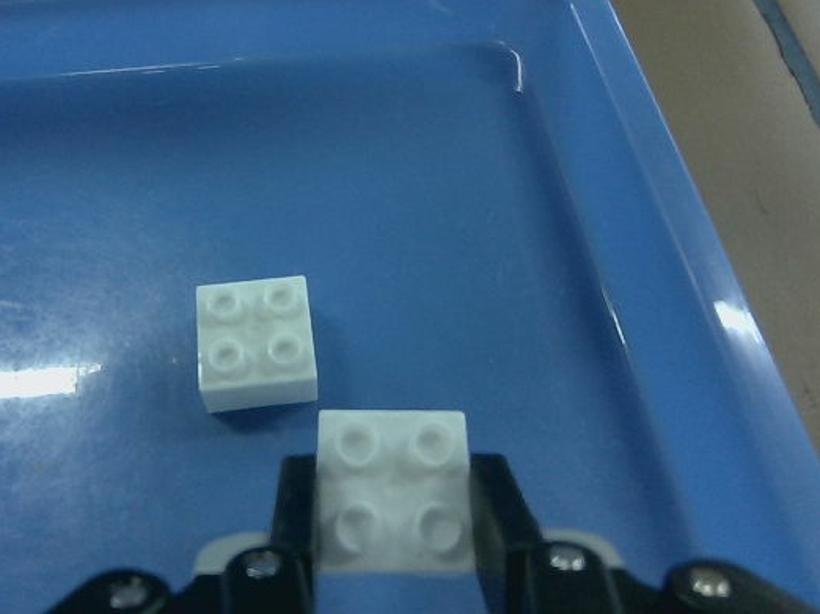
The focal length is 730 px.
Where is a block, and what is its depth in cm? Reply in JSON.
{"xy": [253, 324], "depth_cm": 20.6}
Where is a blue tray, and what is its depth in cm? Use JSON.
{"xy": [421, 131], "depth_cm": 26.9}
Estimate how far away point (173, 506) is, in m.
0.199
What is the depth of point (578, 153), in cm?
25.4
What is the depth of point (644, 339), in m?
0.217
